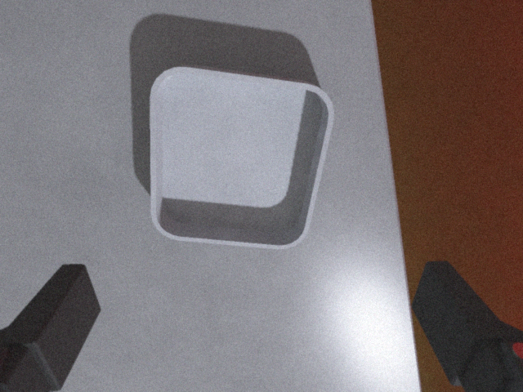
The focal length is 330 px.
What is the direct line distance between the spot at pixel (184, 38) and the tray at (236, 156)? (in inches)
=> 2.7 in
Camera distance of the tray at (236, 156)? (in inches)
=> 7.7 in
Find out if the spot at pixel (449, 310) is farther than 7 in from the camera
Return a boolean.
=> false
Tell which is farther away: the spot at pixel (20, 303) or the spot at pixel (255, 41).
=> the spot at pixel (20, 303)
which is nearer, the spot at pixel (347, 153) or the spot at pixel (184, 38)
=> the spot at pixel (184, 38)
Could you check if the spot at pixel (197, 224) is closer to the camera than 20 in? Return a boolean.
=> true
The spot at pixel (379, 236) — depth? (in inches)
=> 9.0 in
